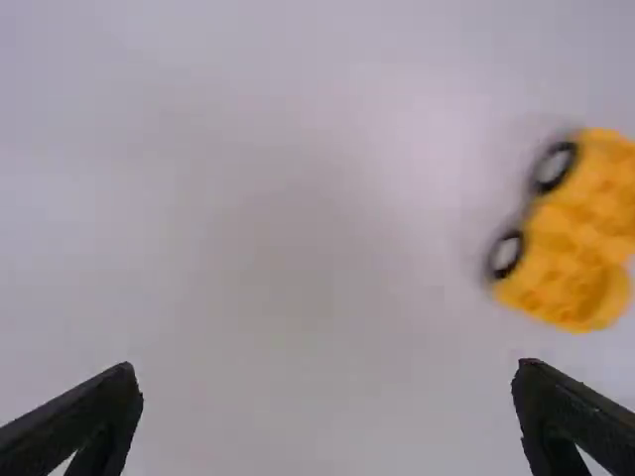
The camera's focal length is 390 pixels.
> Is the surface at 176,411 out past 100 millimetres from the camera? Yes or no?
Yes.
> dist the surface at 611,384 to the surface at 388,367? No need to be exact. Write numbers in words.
One hundred thirty-one millimetres.
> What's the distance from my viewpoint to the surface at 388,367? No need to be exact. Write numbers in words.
Two hundred thirty-one millimetres.
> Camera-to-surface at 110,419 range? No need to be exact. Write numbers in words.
Eighty-two millimetres.
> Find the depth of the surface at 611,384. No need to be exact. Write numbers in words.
Two hundred twenty-five millimetres.
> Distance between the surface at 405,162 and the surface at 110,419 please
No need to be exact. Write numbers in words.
One hundred seventy-two millimetres.
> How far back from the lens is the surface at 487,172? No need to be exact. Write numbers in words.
Two hundred five millimetres.
